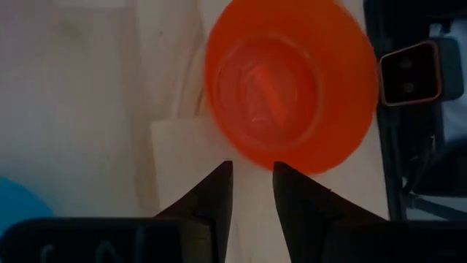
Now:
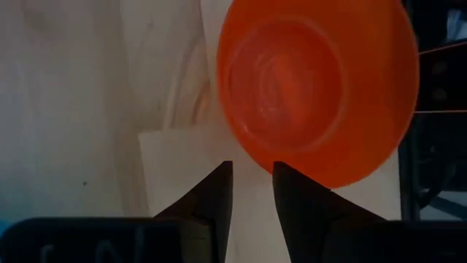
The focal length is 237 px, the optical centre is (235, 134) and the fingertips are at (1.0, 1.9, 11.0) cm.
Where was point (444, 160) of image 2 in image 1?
[419, 147]
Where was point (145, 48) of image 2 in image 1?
[155, 52]
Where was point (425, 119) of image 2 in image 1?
[400, 111]
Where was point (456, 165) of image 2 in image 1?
[428, 151]
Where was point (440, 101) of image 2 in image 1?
[409, 93]
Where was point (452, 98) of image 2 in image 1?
[418, 89]
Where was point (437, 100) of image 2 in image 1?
[406, 92]
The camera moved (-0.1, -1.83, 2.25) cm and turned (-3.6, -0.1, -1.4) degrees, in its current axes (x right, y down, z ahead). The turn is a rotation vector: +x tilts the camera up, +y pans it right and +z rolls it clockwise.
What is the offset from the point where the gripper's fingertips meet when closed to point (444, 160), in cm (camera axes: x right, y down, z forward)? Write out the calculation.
Same point in image 1: (419, 147)
Lens distortion: small
Corrected for the turn = (419, 147) rotated by (3.6, 0.1, 1.4) degrees = (419, 137)
Shift in x = 419 - 444 = -25 px
Pixels from centre = 419 - 235 = 184 px
Depth = (focal length * move right - pixels from centre * move ahead) / shift = (237 * (-0.1) - 184 * 2.25) / (-25) = (-23.7 - 414) / (-25) = -437.7 / (-25) = 17.5 cm
Right of the camera: about 15.6 cm
Down from the camera: about 2.0 cm
Offset = (right, down, depth) - fingertips = (15.6, 2.0, 17.5) - (1.0, 1.9, 11.0) = (14.6, 0.1, 6.5) cm
If I closed now, would that point be between the fingertips? no
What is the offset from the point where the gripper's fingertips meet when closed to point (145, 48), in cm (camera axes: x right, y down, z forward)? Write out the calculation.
Same point in image 1: (155, 52)
Lens distortion: small
Corrected for the turn = (155, 52) rotated by (3.6, 0.1, 1.4) degrees = (156, 33)
Shift in y = 33 - 48 = -15 px
Pixels from centre = 33 - 134 = -101 px
Depth = (focal length * move down - pixels from centre * move ahead) / shift = (237 * (-1.83) - (-101) * 2.25) / (-15) = (-433.71 - (-227.25)) / (-15) = -206.46 / (-15) = 13.8 cm
Right of the camera = (x - centre x) * depth / focal length = (145 - 235) * 13.8 / 237 = -5.2 cm
Down from the camera = (y - centre y) * depth / focal length = (48 - 134) * 13.8 / 237 = -5.0 cm
Offset = (right, down, depth) - fingertips = (-5.2, -5.0, 13.8) - (1.0, 1.9, 11.0) = (-6.2, -6.9, 2.8) cm
If I closed now, would that point be between the fingertips? no
